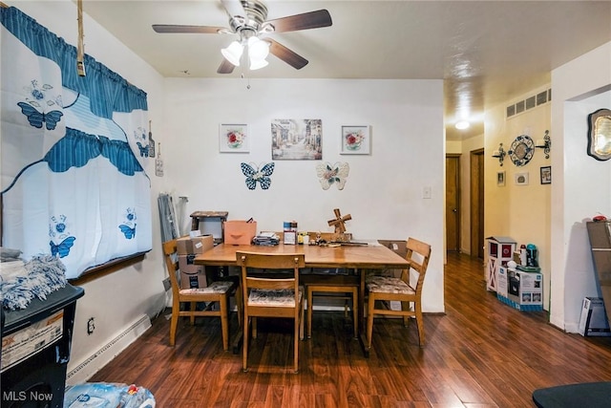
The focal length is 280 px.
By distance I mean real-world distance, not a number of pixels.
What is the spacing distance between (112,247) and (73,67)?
125cm

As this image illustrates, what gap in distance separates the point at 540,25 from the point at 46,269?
10.9 feet

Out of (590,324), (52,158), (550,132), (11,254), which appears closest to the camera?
(11,254)

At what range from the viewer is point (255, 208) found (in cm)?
307

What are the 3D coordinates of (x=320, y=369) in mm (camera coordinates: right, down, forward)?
(107, 1198, 2016)

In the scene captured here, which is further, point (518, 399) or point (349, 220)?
point (349, 220)

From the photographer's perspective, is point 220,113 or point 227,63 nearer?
point 227,63

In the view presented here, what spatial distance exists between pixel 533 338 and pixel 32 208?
12.5 ft

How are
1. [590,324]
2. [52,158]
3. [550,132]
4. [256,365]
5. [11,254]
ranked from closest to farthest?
1. [11,254]
2. [52,158]
3. [256,365]
4. [590,324]
5. [550,132]

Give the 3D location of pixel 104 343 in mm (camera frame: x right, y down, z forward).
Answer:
(-1526, 1058, 2109)

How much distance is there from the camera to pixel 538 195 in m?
3.26

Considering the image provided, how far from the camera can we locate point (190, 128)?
3066mm

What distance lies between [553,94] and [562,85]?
12 cm

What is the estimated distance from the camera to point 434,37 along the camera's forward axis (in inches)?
87.0

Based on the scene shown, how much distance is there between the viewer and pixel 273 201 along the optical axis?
3.06 m

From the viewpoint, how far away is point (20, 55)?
141cm

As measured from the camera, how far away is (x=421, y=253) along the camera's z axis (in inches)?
93.0

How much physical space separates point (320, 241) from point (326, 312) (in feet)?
2.72

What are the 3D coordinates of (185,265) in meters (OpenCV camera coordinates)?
(-1.06, 0.54, 2.47)

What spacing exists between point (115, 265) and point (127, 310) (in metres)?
0.45

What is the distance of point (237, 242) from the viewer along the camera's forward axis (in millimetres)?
2727

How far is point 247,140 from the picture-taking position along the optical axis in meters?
3.04

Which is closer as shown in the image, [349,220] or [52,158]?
[52,158]
